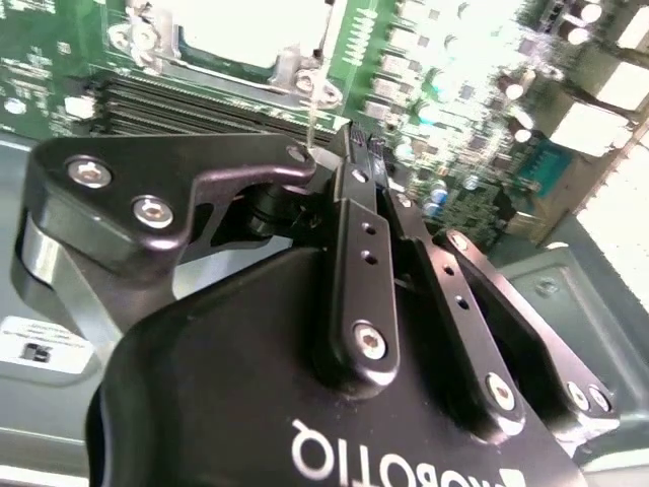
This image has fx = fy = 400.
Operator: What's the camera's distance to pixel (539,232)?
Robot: 19.5 cm
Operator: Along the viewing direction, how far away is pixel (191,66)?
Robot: 17.6 cm
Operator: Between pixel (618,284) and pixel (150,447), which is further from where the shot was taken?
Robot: Pixel (618,284)
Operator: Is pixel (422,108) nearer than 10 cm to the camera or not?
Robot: No
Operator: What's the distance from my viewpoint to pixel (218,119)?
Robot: 19.2 cm
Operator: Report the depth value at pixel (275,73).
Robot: 17.3 cm
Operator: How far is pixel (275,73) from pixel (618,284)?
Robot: 16.0 cm
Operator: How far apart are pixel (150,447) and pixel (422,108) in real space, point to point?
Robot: 17.1 cm
